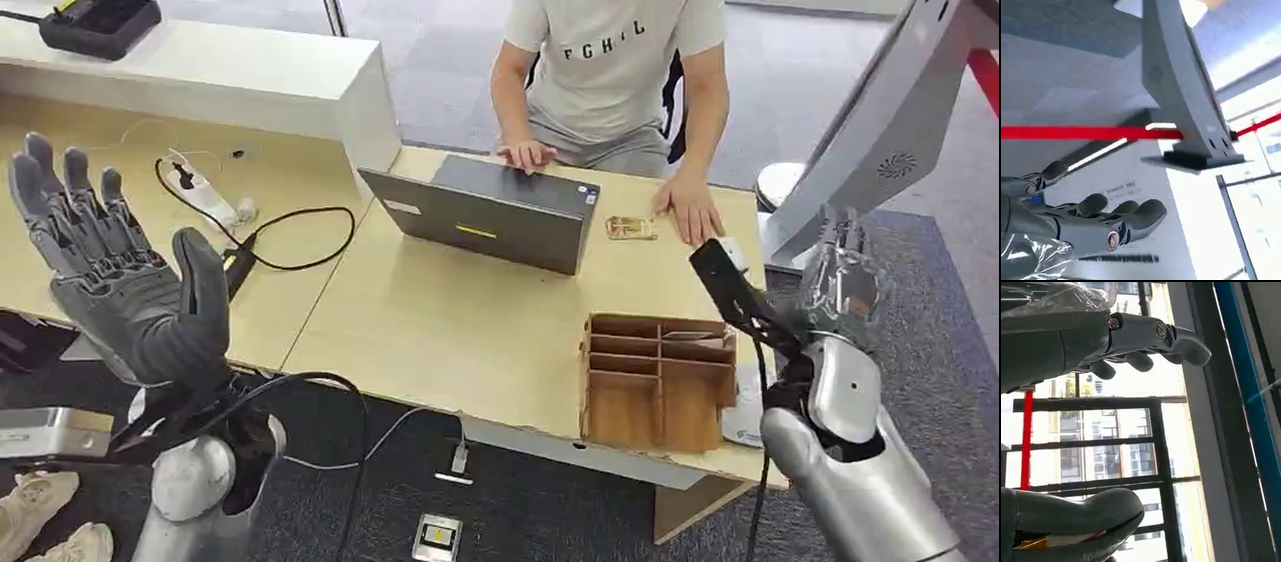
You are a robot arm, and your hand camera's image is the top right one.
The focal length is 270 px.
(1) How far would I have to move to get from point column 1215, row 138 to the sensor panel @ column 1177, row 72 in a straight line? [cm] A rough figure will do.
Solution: The distance from point column 1215, row 138 to the sensor panel @ column 1177, row 72 is 35 centimetres.
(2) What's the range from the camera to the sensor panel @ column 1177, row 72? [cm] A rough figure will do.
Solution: The distance from the camera to the sensor panel @ column 1177, row 72 comes out to 127 centimetres.
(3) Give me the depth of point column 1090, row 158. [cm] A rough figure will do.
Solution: Seen from the camera, point column 1090, row 158 lies at a depth of 408 centimetres.
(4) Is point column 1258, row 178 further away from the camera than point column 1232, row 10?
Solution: Yes
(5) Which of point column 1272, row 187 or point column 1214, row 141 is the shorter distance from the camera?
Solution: Looking at point column 1272, row 187 and point column 1214, row 141, the camera sits closer to point column 1214, row 141.
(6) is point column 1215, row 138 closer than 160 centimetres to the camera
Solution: Yes
